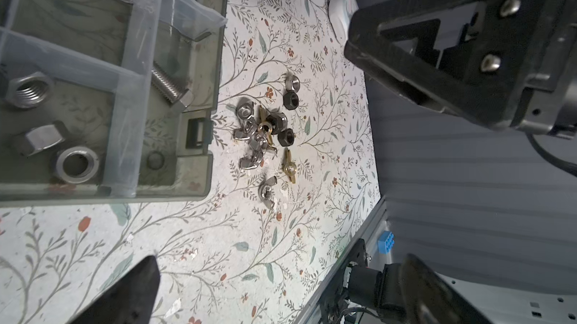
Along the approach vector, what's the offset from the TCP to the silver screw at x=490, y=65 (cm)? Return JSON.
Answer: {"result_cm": 4}
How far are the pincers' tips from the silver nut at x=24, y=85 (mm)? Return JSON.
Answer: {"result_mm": 179}
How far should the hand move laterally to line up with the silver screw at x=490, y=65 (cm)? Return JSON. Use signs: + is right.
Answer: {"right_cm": 9}
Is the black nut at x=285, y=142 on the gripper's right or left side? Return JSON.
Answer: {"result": "right"}
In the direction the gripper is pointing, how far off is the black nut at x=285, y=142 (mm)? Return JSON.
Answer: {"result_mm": 248}
